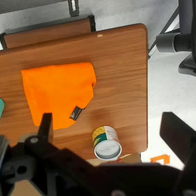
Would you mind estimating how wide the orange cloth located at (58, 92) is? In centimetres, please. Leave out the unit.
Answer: 15.7
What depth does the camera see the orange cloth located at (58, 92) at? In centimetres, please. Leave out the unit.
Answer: 46.1
